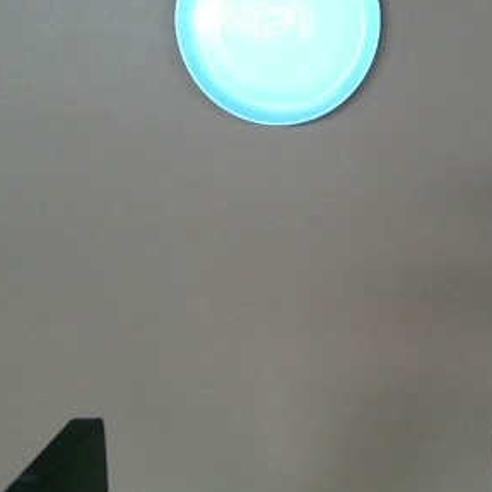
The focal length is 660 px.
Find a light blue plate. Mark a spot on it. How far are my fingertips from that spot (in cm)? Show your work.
Where the fingertips would meet: pixel (300, 459), depth ≈ 16.4 cm
Light blue plate: pixel (277, 21), depth ≈ 60.0 cm
Forward = object depth - fingertip depth = 60.0 - 16.4 = 43.6 cm
Right of the fingertips ≈ -4.8 cm
Down from the fingertips ≈ -23.2 cm
Total distance = √(forward² + right² + down²) = √(43.6² + (-4.8)² + (-23.2)²) = 49.6 cm
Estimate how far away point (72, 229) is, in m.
0.656
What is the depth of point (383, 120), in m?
0.625
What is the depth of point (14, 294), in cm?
67.1
